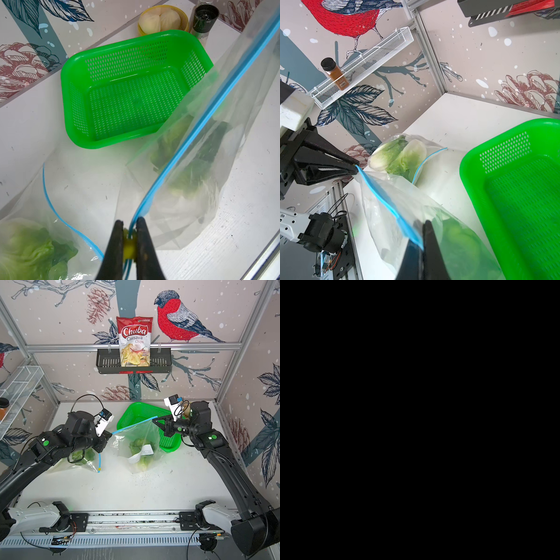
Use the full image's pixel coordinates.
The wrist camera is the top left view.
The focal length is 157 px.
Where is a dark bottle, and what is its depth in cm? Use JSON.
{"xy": [205, 17], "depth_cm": 42.0}
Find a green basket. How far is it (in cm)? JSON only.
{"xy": [133, 96], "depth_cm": 47.9}
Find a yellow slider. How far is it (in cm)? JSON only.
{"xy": [129, 245], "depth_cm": 8.0}
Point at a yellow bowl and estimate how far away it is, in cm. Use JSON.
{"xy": [160, 20], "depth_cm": 51.1}
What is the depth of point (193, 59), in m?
0.43
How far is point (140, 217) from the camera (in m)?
0.09
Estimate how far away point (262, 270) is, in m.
0.32
